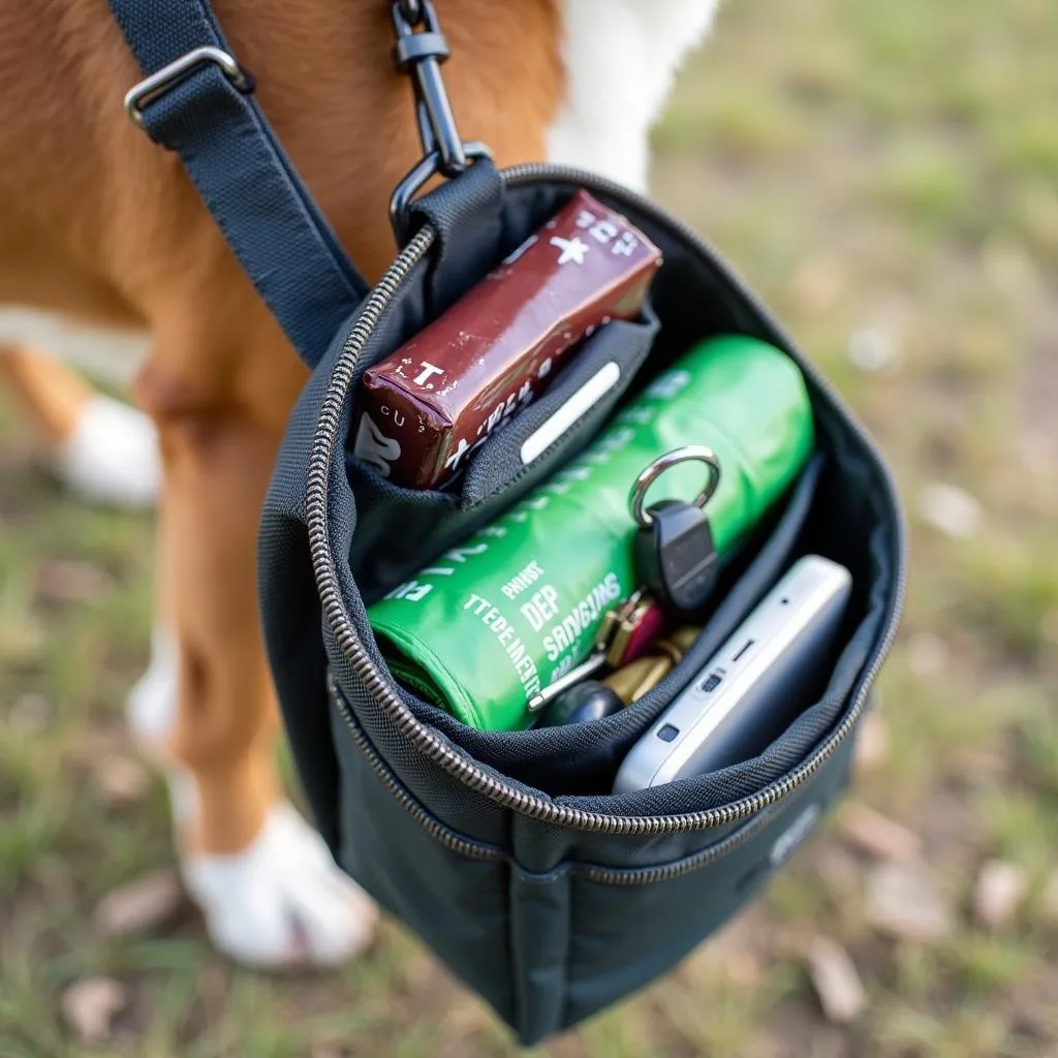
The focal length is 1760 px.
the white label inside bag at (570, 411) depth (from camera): 42.3 cm
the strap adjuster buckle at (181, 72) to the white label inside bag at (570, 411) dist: 11.9 cm
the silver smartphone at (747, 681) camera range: 42.8 cm
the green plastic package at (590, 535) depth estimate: 43.1 cm
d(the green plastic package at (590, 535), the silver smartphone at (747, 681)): 5.2 cm
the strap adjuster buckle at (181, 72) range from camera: 39.5 cm
